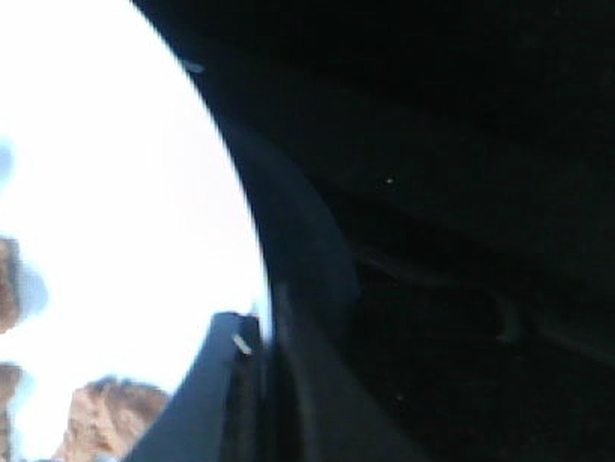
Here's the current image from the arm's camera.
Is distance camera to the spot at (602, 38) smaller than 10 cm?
No
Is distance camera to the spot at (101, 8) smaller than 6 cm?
No
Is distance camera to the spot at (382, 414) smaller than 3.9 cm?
No
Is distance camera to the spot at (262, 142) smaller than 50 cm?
Yes
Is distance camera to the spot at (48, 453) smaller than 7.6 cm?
No
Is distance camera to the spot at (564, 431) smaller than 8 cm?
No
